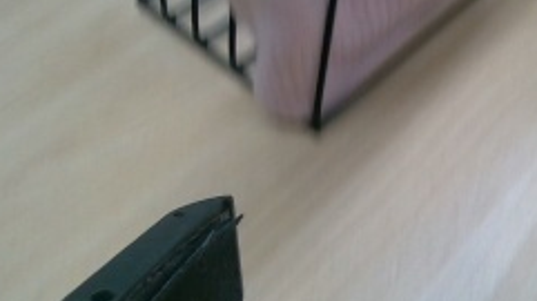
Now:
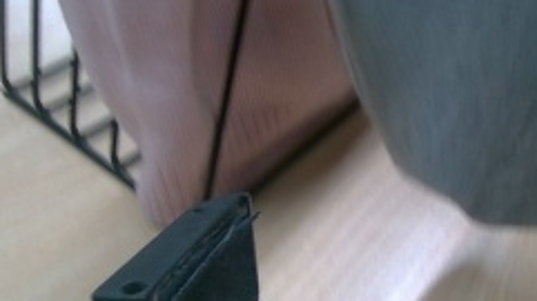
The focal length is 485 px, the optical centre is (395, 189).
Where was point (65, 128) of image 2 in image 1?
[189, 33]
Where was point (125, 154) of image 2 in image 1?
[243, 51]
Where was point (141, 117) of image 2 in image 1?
[255, 2]
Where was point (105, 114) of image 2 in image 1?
[224, 13]
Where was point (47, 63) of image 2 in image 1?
out of view
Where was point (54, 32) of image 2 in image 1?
out of view
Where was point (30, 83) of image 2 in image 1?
out of view
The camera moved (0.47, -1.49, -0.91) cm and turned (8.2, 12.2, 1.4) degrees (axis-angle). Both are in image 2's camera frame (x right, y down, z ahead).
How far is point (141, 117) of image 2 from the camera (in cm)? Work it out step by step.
Same point in image 1: (255, 2)
Lens distortion: small
With the camera's turn undone = (255, 2) rotated by (-8.2, -12.2, -1.4) degrees = (139, 70)
Parallax in y = 70 − 117 = -47 px
Pixels from centre = 70 − 189 = -119 px
Depth = (focal length × move down − pixels from centre × move ahead) ÷ parallax = (485 × (-1.49) − (-119) × (-0.91)) ÷ (-47) = (-722.65 − 108.29) ÷ (-47) = -830.94 ÷ (-47) = 17.7 cm
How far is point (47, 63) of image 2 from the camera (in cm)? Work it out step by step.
Same point in image 1: out of view, so can't triangulate
Depth ≈ 28.9 cm
